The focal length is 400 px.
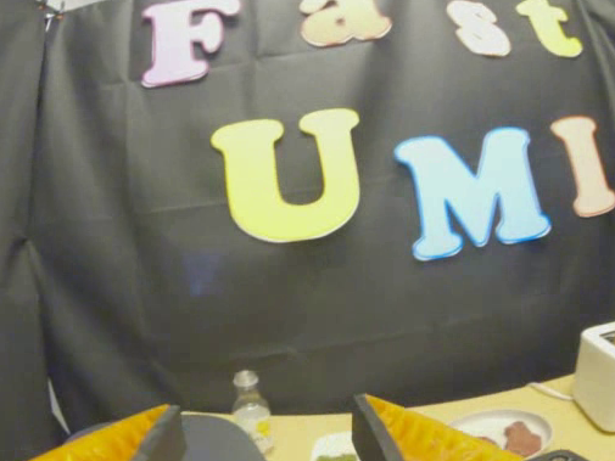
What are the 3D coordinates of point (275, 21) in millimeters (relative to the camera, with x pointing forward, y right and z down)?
(979, -79, -692)

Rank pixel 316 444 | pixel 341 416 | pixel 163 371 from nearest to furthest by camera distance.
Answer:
pixel 316 444
pixel 341 416
pixel 163 371

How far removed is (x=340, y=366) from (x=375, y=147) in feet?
1.958

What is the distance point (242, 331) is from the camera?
2.869 ft

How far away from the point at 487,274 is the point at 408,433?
2.788 ft

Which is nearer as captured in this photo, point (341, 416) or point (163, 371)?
point (341, 416)

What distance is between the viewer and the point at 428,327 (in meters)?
0.862

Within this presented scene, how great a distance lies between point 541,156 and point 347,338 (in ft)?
2.403

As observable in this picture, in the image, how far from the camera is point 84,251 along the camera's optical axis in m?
0.883

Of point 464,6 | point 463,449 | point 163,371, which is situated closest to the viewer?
point 463,449

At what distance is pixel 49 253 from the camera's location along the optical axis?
0.877m

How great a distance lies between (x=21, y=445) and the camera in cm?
63.2

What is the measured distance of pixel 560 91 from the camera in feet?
2.982

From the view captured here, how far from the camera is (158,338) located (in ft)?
2.867

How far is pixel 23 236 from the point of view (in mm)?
861

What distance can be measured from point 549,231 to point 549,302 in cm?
20.4

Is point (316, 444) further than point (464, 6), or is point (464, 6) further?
point (464, 6)

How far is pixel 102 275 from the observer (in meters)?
0.880

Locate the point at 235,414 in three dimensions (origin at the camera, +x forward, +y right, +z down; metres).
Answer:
(0.619, -0.120, 0.378)

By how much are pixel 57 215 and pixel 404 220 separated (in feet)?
2.937

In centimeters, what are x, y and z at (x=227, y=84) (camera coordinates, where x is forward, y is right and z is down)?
(94.6, -20.7, -43.9)

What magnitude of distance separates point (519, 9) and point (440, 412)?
4.408 ft

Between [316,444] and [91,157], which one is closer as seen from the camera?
[316,444]
